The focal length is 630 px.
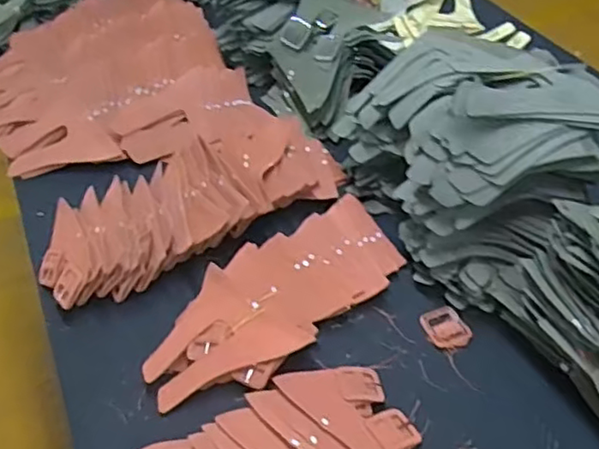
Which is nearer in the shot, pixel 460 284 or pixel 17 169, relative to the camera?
pixel 460 284

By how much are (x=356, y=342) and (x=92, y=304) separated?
355 mm

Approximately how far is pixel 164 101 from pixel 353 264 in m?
0.457

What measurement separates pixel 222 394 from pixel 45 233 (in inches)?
16.07

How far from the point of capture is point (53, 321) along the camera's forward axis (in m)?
0.818

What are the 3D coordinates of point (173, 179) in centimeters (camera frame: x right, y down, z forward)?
(-17.9, -6.4, 88.6)

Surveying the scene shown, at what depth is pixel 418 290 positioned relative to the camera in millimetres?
808

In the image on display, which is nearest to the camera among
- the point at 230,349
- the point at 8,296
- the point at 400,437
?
the point at 400,437

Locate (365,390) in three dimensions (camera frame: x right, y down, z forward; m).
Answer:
(0.074, 0.185, 0.698)

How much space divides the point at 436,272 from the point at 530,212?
13.5 centimetres

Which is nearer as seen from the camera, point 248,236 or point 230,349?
point 230,349

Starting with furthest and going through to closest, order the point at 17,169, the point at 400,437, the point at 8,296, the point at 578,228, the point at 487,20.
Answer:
the point at 8,296, the point at 487,20, the point at 17,169, the point at 400,437, the point at 578,228

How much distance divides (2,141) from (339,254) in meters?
0.643

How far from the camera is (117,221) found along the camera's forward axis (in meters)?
0.846

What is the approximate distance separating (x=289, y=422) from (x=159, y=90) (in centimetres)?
63.9

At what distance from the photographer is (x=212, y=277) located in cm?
79.1

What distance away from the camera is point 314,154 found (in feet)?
3.106

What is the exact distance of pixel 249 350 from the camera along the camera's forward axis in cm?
73.5

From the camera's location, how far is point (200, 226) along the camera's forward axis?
833 millimetres

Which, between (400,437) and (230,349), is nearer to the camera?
(400,437)

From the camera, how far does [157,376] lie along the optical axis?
28.84 inches

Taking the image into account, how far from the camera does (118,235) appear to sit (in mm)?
832

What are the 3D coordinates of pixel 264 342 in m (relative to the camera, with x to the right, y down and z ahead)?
(-0.042, 0.139, 0.740)
